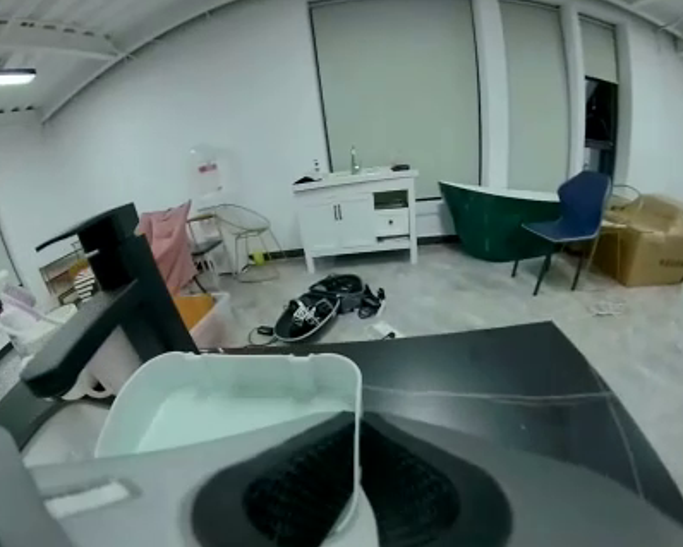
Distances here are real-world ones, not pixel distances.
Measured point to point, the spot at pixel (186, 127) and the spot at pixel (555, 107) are 12.8 feet apart.
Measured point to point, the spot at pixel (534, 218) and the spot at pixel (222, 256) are 9.4 feet apart.
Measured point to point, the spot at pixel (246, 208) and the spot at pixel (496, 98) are 9.0 feet apart.
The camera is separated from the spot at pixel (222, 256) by 8.5 feet.
